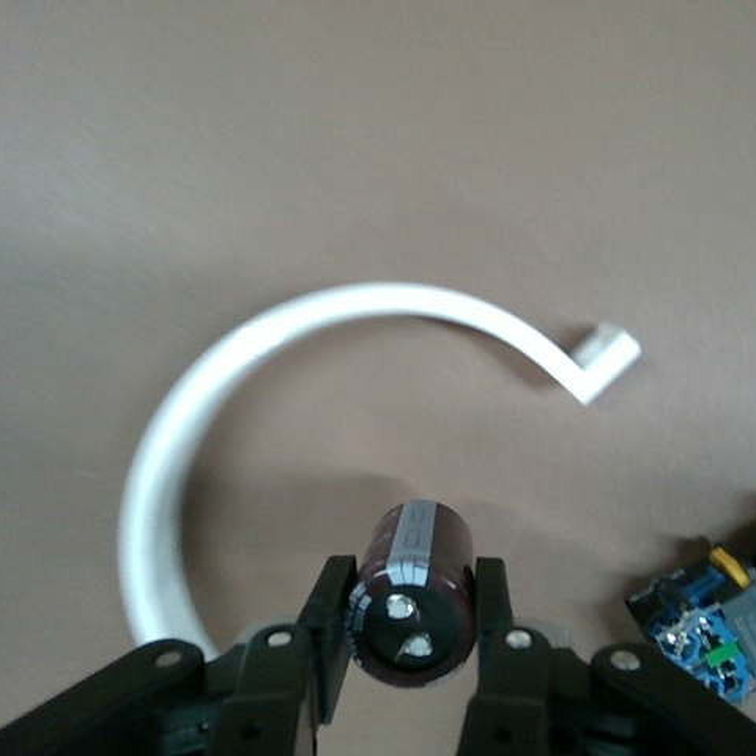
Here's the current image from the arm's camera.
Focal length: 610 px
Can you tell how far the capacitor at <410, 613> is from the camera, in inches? 5.1 in
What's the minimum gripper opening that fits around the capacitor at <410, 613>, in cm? 2.7 cm
